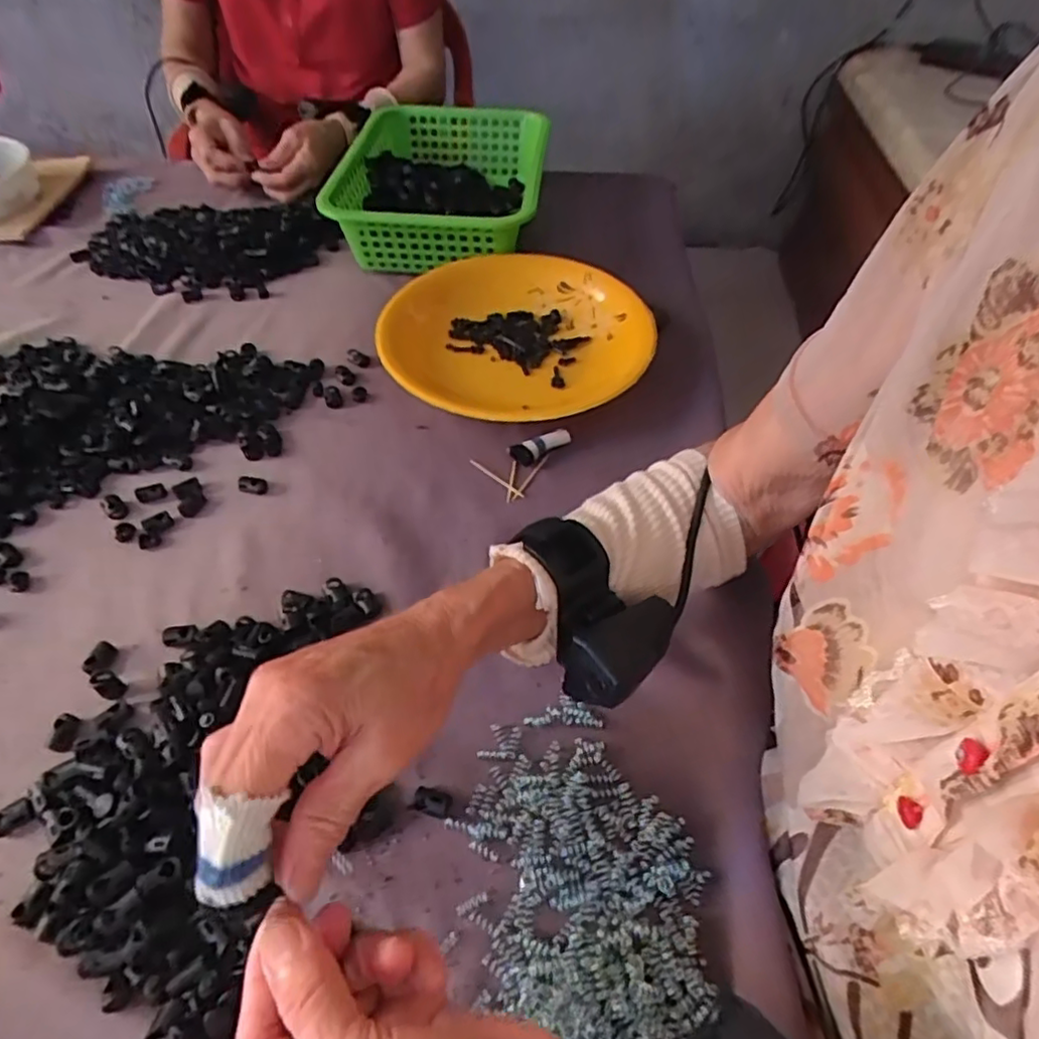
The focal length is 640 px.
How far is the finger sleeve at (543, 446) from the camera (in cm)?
52.0
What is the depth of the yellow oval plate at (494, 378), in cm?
58.6
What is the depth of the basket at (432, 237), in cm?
74.7
